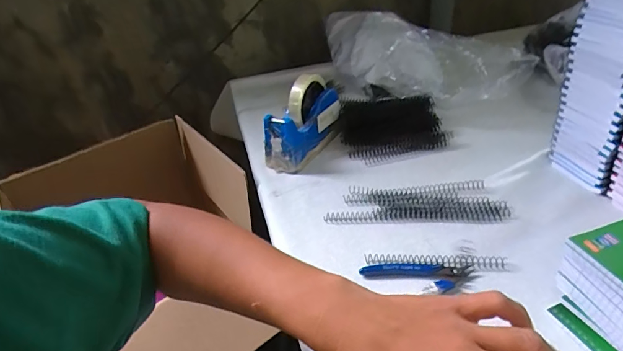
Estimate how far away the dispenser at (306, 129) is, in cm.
63.6
